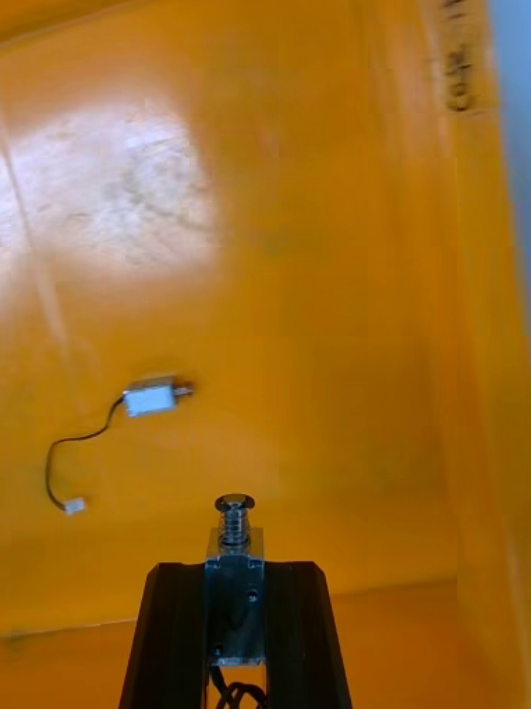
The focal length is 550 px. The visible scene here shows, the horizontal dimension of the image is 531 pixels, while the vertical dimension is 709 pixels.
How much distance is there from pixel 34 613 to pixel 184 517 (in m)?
0.101

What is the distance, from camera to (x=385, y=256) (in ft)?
0.719

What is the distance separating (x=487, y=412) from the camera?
0.562 feet

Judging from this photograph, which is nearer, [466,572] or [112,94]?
[112,94]

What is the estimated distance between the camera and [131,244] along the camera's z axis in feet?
0.732

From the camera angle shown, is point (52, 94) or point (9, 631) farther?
point (9, 631)

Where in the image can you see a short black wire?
(82, 437)

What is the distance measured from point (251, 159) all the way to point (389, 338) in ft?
0.300

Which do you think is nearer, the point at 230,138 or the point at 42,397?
the point at 230,138

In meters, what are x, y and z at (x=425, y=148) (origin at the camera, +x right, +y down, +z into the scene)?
(0.049, -0.063, 0.165)

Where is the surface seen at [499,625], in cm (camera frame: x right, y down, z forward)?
(8.7, 10.1, 21.2)

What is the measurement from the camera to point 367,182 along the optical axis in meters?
0.211

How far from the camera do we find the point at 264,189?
0.214m

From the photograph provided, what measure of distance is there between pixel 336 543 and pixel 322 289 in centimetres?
11.9

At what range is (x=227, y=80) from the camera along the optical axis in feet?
0.665

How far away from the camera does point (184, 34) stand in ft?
0.652

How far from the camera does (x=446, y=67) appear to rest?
14.0cm

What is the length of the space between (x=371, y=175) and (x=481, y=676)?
19.5cm
